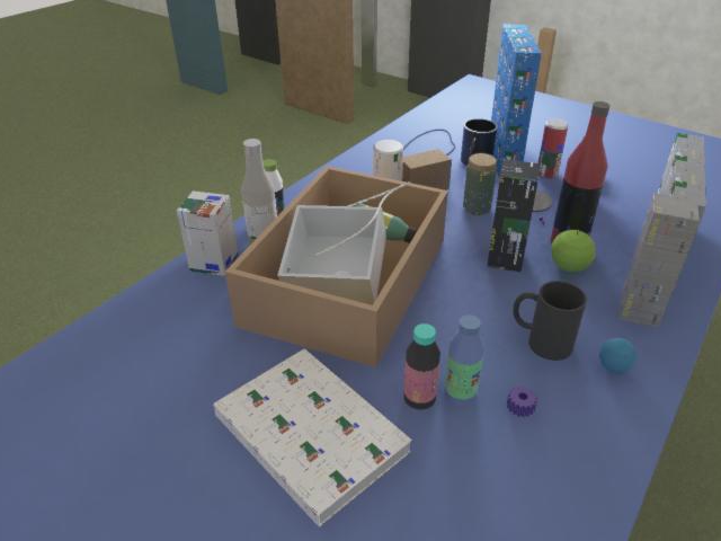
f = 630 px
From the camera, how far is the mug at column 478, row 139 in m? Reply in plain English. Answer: Somewhere near 1.49 metres.
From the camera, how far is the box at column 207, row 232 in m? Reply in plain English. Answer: Somewhere near 1.15 metres.
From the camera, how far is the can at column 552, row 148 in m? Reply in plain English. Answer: Somewhere near 1.44 metres.
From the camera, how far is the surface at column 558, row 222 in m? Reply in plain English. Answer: Somewhere near 1.24 metres.
